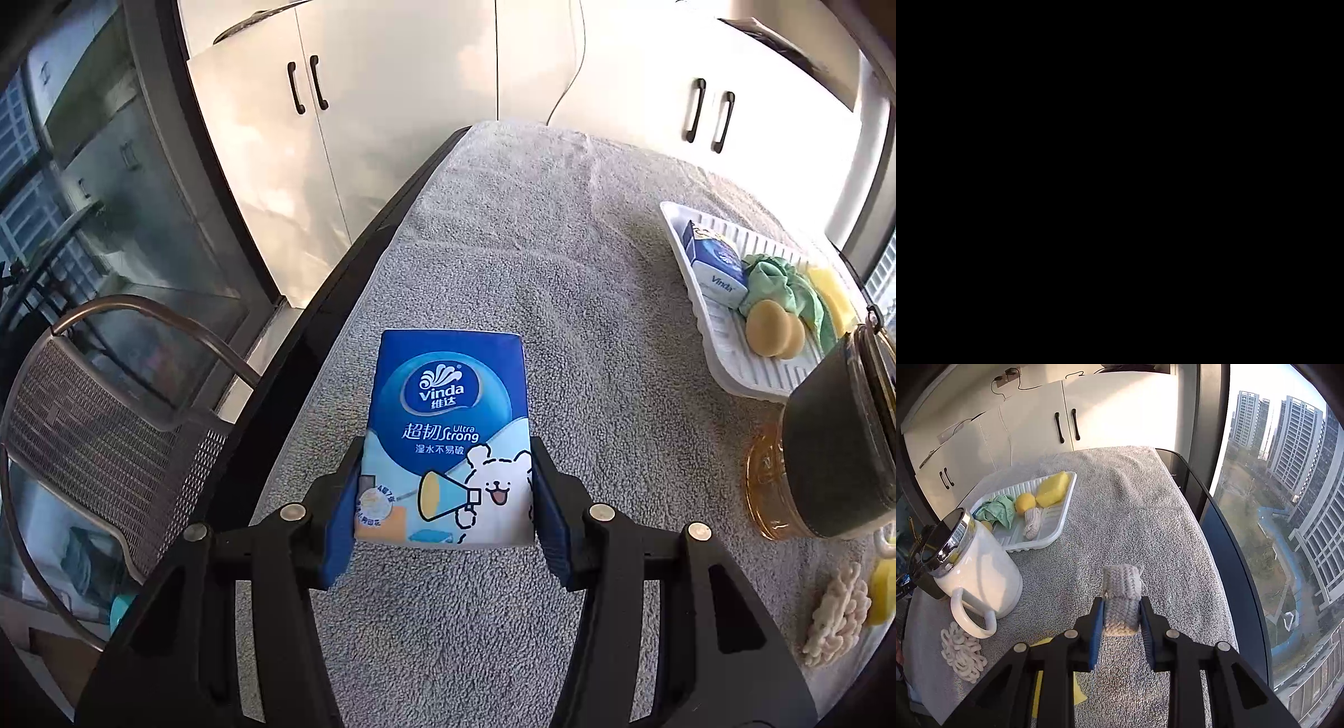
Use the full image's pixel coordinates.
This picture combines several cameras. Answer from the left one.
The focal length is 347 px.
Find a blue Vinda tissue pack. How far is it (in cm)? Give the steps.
Location: (445, 431)
Endpoints: (365, 437), (530, 441)
Apparent size = √((530 − 365)² + (441 − 437)²) = 165 px
True size ≈ 5.0 cm
Depth = focal length × true size ÷ apparent size = 347 × 5.0 ÷ 165 = 10.5 cm
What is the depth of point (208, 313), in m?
0.983
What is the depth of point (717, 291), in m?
0.196
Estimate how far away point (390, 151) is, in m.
0.613
